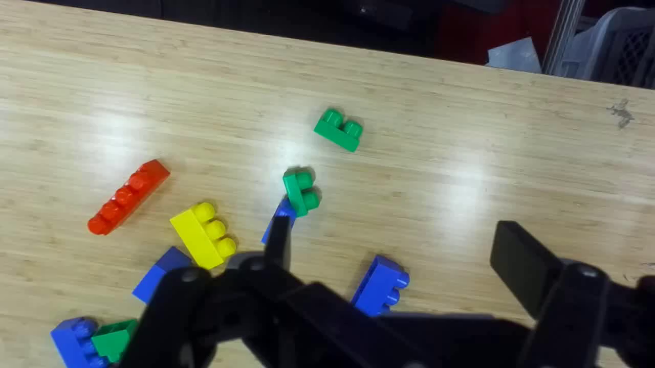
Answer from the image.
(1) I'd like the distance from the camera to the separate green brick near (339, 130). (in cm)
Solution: 49.6 centimeters
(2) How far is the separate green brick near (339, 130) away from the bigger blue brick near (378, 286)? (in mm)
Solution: 239 millimeters
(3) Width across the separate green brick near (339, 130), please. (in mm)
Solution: 61 millimeters
